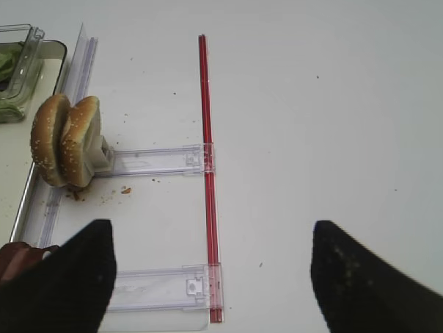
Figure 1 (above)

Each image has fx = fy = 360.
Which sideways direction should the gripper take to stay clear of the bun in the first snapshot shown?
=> right
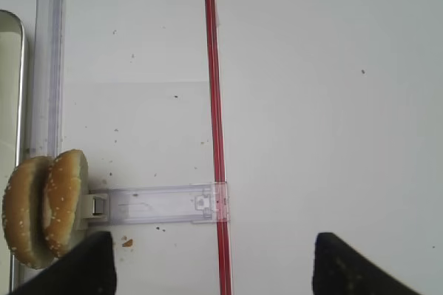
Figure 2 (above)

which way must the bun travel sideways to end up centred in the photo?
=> right
